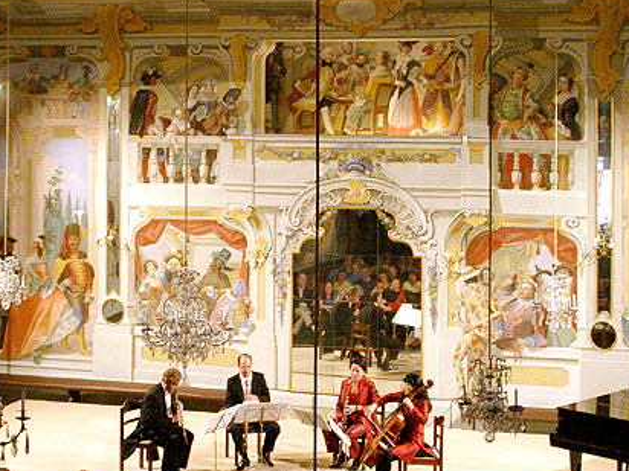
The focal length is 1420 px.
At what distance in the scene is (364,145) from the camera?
16539 millimetres

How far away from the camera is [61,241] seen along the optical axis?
686 inches

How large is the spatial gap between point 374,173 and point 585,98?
8.31ft

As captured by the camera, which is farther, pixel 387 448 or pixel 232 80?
pixel 232 80

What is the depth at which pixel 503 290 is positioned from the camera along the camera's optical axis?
16.3m

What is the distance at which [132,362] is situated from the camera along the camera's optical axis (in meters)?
17.2

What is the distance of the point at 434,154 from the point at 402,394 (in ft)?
13.0

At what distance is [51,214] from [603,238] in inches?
263

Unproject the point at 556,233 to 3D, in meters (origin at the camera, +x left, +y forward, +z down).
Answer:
(-2.73, 16.05, -0.02)

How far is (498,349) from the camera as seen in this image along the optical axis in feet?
53.6

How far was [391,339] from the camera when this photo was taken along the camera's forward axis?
1683 cm

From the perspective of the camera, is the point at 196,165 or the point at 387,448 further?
the point at 196,165

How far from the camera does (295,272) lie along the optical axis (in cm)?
1688

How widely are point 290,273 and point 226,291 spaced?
0.85m

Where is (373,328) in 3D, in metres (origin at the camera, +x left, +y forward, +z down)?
(-0.70, 16.90, 1.11)

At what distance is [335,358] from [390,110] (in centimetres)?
305

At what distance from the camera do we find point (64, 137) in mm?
17413

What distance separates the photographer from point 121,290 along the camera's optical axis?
17231 mm

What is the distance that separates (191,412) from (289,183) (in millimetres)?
2931

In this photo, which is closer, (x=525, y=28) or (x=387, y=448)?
(x=387, y=448)

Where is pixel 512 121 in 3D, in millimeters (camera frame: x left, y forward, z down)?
(-2251, 16216, -1303)
